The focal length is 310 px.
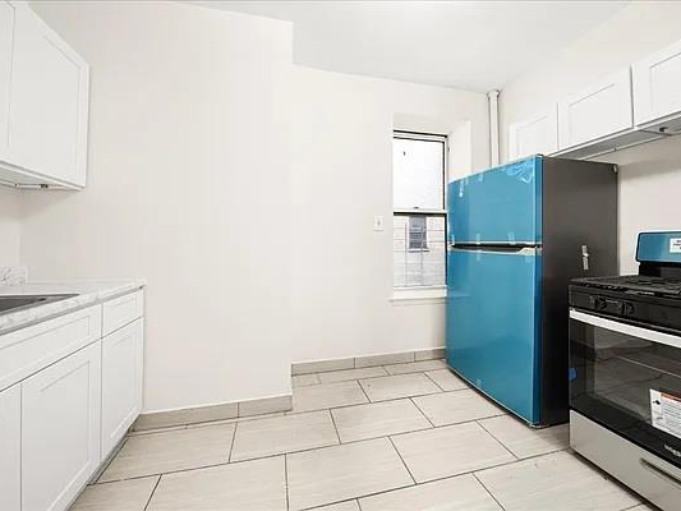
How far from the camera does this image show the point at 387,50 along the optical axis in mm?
2466

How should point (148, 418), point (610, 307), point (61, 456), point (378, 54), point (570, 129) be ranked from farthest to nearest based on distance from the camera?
point (378, 54) → point (570, 129) → point (148, 418) → point (610, 307) → point (61, 456)

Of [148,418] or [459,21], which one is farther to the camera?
[459,21]

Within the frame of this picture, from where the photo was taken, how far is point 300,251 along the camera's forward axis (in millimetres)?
2635

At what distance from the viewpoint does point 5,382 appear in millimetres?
833

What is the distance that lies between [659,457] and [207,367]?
2161 mm

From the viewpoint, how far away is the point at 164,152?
1795mm

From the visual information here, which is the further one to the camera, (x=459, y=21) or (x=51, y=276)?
(x=459, y=21)

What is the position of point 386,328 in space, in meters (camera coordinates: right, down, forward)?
(0.41, 0.68, 2.86)

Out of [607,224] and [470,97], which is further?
[470,97]

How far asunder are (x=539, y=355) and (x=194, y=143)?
2.41 meters

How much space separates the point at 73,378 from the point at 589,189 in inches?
112

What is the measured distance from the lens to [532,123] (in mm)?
2385

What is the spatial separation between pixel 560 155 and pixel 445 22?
1235mm

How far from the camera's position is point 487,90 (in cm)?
311

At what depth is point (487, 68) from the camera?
2757mm

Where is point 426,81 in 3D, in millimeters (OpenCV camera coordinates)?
(793, -1640, 2928)

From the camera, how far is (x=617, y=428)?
4.64ft

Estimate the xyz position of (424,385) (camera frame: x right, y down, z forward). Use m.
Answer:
(0.65, 1.02, 2.45)

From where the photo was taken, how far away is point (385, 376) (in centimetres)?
261

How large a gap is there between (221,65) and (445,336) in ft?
9.25

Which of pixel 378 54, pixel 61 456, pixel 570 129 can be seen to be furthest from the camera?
pixel 378 54

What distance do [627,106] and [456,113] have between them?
5.03ft
